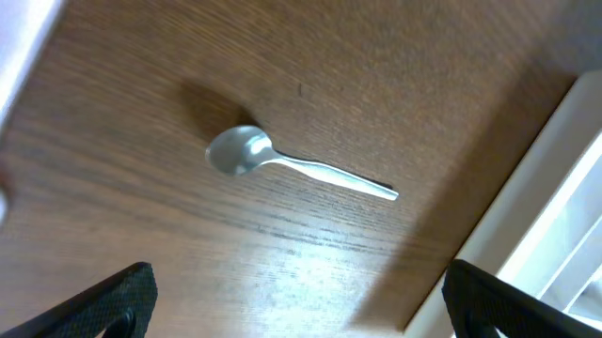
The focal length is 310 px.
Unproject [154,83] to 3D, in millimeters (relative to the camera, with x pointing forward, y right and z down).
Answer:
(132, -64, -38)

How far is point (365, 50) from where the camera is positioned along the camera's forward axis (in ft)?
0.54

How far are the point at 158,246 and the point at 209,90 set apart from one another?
87 mm

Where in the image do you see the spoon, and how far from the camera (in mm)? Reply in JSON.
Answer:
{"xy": [241, 150], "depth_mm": 156}

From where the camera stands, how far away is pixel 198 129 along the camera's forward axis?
5.77 inches

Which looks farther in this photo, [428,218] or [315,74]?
[428,218]

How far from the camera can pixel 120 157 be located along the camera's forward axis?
5.42 inches

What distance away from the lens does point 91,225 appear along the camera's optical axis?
144mm

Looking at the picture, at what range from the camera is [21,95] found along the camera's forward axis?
116 millimetres

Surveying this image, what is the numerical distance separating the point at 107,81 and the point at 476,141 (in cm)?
23.8

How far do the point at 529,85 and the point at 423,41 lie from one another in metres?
0.11

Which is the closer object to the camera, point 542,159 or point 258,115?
point 258,115

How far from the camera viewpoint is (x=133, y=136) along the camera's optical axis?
0.448ft

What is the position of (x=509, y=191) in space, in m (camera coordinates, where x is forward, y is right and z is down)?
(0.254, 0.174, 0.018)

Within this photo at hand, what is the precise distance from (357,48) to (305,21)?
0.03 meters

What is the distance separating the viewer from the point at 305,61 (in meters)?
0.15

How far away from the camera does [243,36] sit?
13.8 cm

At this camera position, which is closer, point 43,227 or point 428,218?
point 43,227
